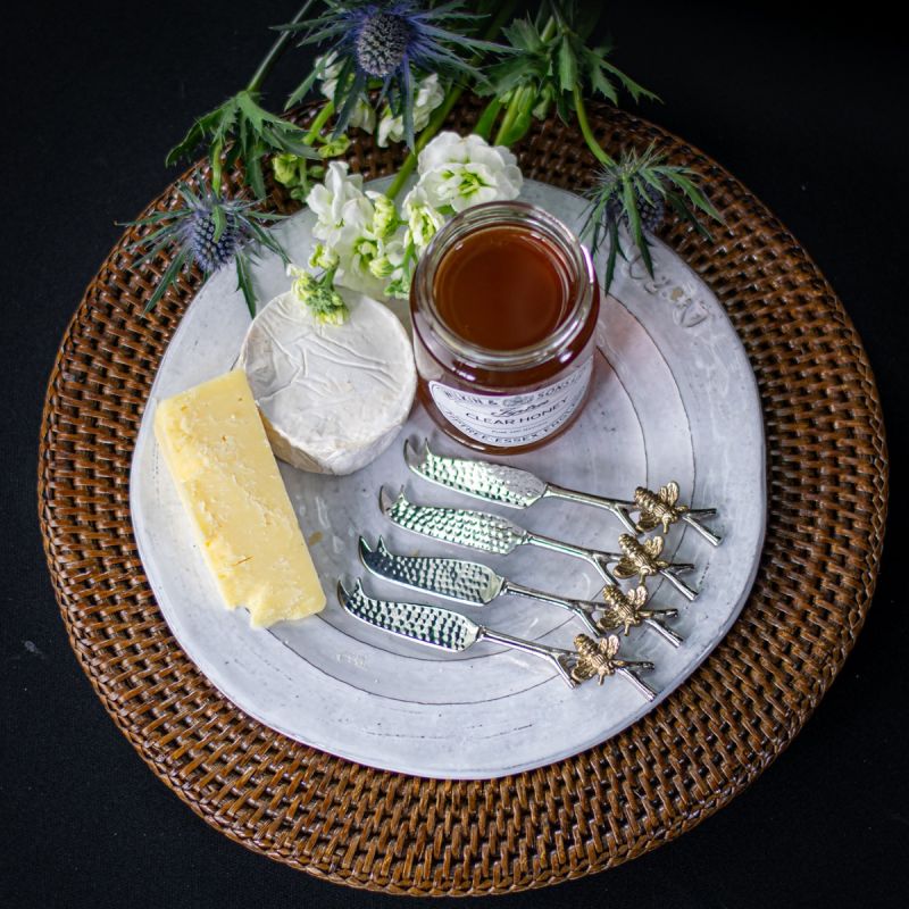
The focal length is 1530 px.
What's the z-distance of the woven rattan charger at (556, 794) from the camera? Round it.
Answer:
62 cm.
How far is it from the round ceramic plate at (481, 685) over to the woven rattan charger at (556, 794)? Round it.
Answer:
5 cm.
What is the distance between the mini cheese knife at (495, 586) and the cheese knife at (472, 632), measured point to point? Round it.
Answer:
2 cm.
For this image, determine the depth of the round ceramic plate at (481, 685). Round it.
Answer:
63 cm.
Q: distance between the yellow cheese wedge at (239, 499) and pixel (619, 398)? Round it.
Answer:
17 cm.
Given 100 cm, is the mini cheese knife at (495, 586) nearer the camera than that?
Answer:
Yes.
